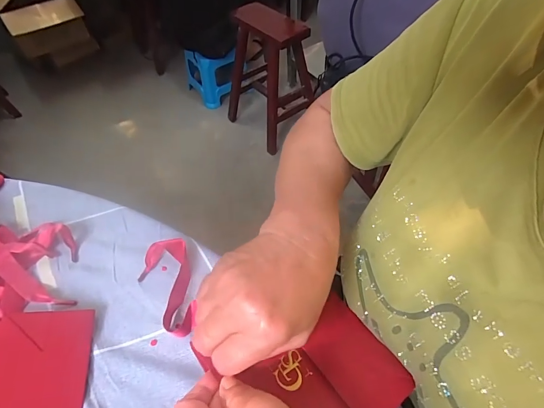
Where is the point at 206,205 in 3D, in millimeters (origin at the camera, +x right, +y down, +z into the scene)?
(-317, 10, 1634)

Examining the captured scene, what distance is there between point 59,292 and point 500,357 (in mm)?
376

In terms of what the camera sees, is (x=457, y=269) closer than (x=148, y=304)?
Yes

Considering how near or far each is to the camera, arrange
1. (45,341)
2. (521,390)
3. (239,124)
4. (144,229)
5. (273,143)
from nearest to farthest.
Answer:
(521,390) < (45,341) < (144,229) < (273,143) < (239,124)

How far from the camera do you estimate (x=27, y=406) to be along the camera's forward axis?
10.26 inches

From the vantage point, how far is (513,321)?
0.632 feet

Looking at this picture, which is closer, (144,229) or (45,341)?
(45,341)

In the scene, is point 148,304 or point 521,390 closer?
point 521,390

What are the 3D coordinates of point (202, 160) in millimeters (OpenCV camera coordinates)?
(-357, -219, 1710)

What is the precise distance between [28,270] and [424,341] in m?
0.39

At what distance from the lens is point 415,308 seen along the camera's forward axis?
25.0cm

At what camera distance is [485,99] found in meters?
0.20

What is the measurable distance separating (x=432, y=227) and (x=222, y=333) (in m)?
0.16

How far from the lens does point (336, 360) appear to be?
0.27 meters

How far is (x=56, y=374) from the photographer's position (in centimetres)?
27.8

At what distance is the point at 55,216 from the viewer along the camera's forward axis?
39.8 centimetres

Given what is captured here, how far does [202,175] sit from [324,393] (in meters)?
1.51

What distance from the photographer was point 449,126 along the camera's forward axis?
22.2 cm

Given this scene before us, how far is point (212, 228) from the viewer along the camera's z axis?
63.20 inches

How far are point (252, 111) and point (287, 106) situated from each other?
1.095ft

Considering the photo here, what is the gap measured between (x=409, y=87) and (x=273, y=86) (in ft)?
4.31

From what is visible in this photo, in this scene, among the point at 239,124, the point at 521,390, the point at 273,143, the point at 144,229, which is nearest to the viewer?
the point at 521,390

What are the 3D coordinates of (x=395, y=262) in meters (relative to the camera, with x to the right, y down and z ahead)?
(0.095, 0.044, 0.257)
